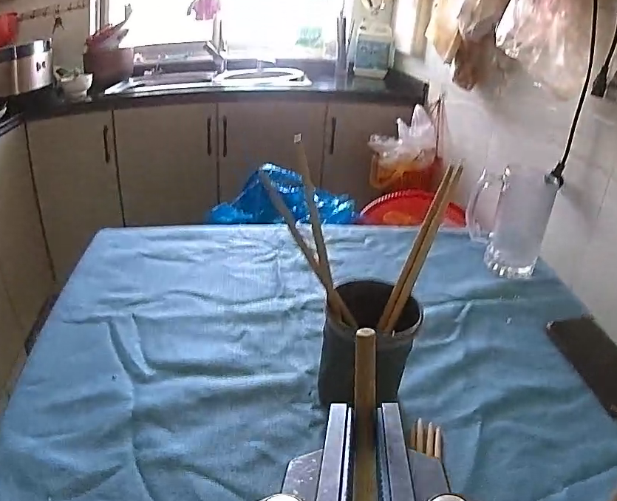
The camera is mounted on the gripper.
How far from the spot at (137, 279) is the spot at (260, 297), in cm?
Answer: About 16.8 cm.
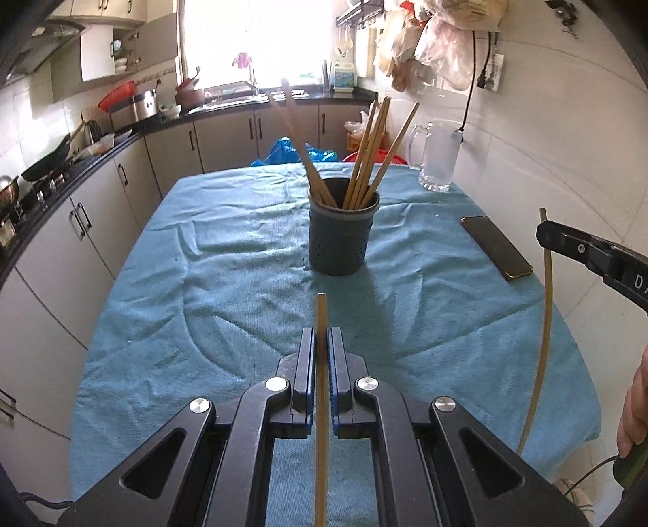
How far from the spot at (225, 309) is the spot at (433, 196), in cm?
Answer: About 46.5 cm.
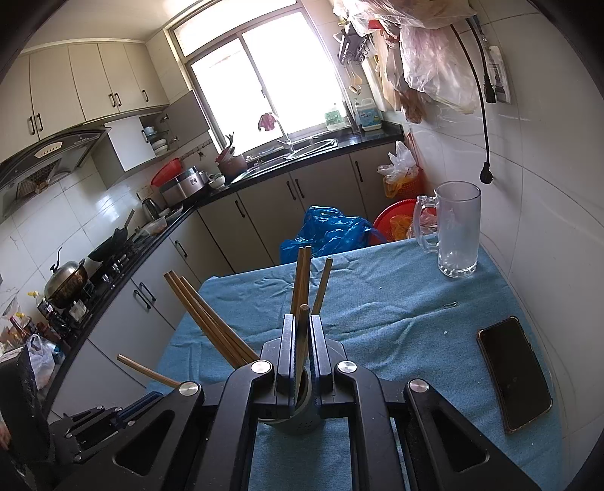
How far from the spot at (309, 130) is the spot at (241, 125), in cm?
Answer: About 59.8 cm.
